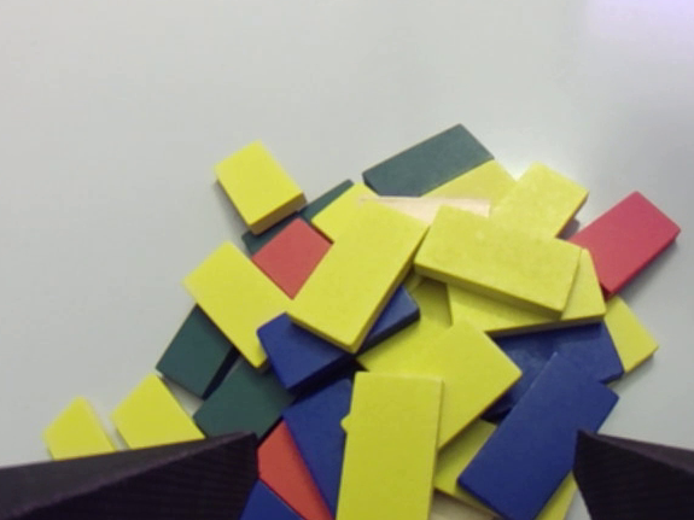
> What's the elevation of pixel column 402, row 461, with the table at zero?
Approx. 2.3 centimetres.
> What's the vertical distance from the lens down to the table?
Approx. 14.8 centimetres.
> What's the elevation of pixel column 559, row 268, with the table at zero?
Approx. 2.3 centimetres.
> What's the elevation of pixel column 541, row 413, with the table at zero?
Approx. 1.7 centimetres.
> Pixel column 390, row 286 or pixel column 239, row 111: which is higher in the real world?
Pixel column 390, row 286.
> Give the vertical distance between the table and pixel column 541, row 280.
Approx. 2.3 centimetres.
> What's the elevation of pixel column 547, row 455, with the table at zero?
Approx. 1.6 centimetres.
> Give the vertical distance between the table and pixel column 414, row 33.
Approx. 0.0 centimetres.
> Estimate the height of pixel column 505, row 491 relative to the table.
Approx. 1.6 centimetres.
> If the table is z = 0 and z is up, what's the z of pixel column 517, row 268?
Approx. 2.3 centimetres.
